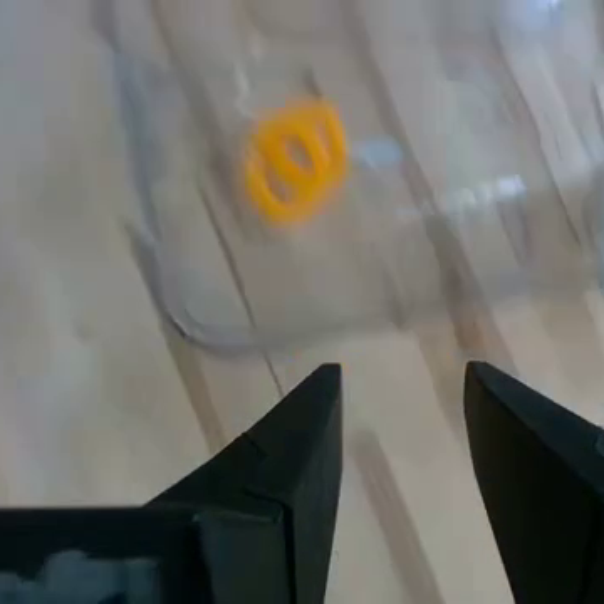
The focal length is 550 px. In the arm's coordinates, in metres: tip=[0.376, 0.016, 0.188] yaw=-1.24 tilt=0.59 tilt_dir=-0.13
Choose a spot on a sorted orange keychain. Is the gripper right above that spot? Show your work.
Sorted orange keychain: at (296, 161)
Where the gripper would land: (278, 386)
Error right in the picture: about 0.005 m
Error up in the picture: about 0.124 m
Picture right, in the arm's axes = (cos(yaw), sin(yaw)) = (cos(-1.24), sin(-1.24)) = (0.325, -0.946)
Picture up, in the arm's axes = (-sin(yaw), cos(yaw)) = (0.946, 0.325)
Move = error right * picture right + error up * picture up = 0.005 * (0.325, -0.946) + 0.124 * (0.946, 0.325) = (0.119, 0.036) m
New position = tip + move = (0.376, 0.016) + (0.119, 0.036) = (0.495, 0.052) m
Length of the move = sqrt(0.119^2 + 0.036^2) = 0.124 m
Lined up (within 0.02 m)? 0.124 >= 0.02, so no
